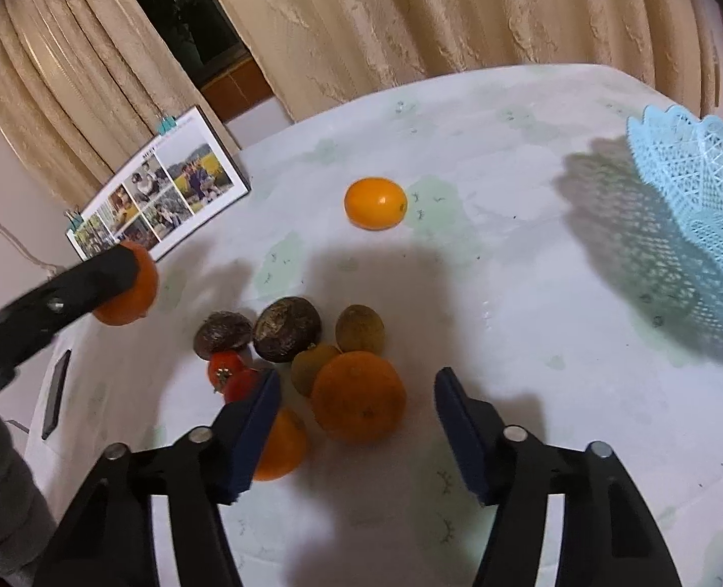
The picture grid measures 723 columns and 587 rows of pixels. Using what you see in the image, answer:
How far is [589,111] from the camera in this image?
216 mm

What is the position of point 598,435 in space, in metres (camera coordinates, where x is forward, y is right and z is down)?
(0.089, 0.097, 0.058)

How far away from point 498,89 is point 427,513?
424 mm

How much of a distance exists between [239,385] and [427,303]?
10.9cm

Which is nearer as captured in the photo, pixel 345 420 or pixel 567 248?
pixel 345 420

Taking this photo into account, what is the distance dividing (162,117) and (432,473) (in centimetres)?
76.2

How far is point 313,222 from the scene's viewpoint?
0.257 meters

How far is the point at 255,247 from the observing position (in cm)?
27.1

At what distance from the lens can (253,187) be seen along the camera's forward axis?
0.369 meters

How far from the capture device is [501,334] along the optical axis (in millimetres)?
136

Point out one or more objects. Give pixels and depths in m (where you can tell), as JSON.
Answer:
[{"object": "light blue lattice basket", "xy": [702, 182]}, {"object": "lone orange", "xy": [376, 203], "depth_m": 0.197}]

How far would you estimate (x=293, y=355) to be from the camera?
0.167 m

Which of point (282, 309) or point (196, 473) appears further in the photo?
point (282, 309)

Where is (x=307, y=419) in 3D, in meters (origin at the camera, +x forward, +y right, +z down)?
(0.149, -0.028, 0.065)

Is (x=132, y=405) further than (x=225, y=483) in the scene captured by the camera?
Yes

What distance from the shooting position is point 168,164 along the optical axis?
0.322 metres

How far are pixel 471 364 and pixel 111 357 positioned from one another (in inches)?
15.04

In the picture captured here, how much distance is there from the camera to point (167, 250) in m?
0.372
